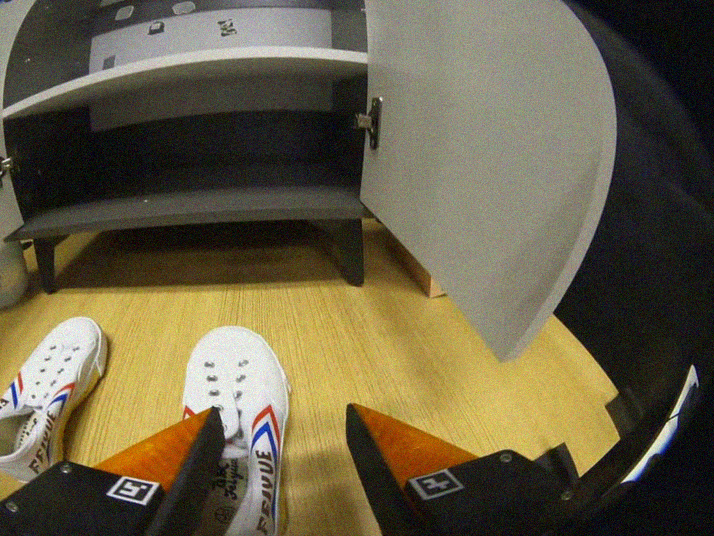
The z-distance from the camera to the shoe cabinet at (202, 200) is thirty-one centimetres.
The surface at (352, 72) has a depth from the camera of thirty-two centimetres.
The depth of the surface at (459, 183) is nineteen centimetres.
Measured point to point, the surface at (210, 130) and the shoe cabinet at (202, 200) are thirty centimetres apart.
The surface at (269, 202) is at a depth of thirty-two centimetres.
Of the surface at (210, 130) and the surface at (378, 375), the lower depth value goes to the surface at (378, 375).
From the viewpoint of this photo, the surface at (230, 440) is fifteen centimetres away.
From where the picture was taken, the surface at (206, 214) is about twenty-nine centimetres away.
